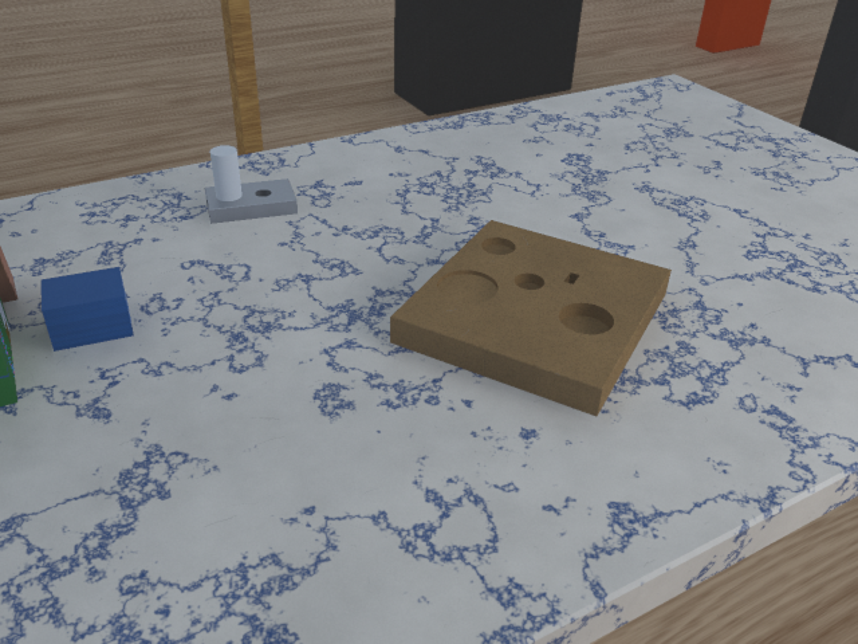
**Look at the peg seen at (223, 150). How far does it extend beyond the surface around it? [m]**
0.04 m.

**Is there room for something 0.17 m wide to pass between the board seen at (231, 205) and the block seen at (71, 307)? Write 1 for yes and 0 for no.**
0

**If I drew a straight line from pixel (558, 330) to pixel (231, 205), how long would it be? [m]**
0.27 m.

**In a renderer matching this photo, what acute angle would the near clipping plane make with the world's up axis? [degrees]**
35 deg.

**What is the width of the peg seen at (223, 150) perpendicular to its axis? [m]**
0.02 m.

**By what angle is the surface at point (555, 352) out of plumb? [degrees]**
90 deg.

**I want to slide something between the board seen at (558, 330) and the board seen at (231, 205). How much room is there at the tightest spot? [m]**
0.14 m.

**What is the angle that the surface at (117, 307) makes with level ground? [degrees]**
90 deg.

